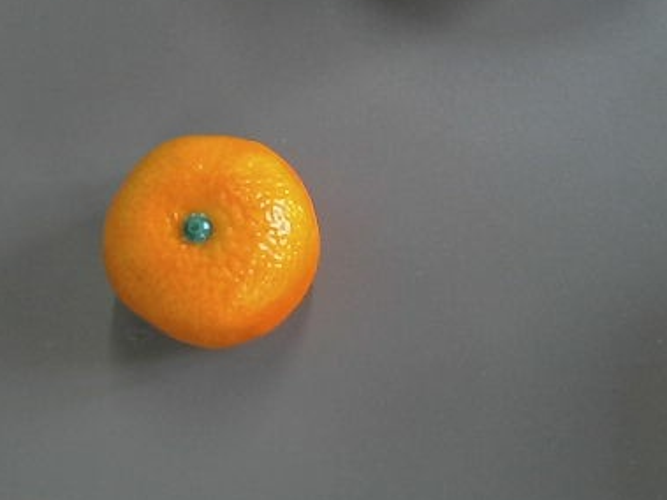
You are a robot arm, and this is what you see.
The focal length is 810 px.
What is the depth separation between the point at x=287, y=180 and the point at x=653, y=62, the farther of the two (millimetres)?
About 41 mm.
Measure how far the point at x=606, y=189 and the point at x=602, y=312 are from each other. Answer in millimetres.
About 45 mm.
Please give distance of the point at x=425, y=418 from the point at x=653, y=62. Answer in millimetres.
About 157 mm.
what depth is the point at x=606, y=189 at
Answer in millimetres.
About 296 mm.
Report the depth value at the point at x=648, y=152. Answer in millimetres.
About 297 mm.
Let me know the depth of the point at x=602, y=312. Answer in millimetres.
About 290 mm.
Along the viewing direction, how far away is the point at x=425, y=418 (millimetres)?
About 289 mm.
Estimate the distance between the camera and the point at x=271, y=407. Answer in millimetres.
About 293 mm.
